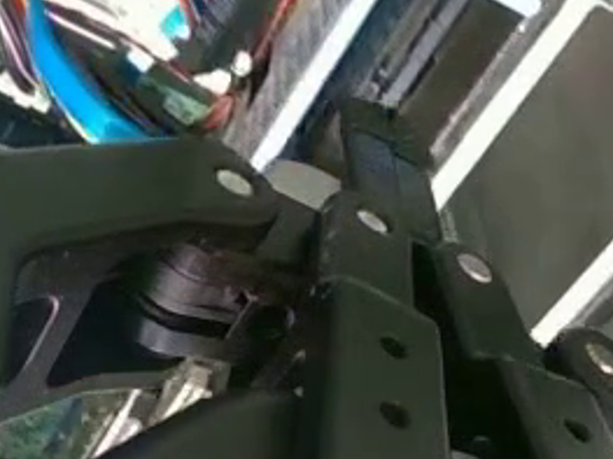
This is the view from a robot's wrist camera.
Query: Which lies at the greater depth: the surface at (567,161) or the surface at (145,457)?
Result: Of the surface at (567,161) and the surface at (145,457), the camera is farther from the surface at (567,161).
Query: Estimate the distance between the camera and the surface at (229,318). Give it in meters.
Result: The surface at (229,318) is at a depth of 0.112 m.
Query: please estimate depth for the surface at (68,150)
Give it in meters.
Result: The camera's distance to the surface at (68,150) comes out to 0.101 m.
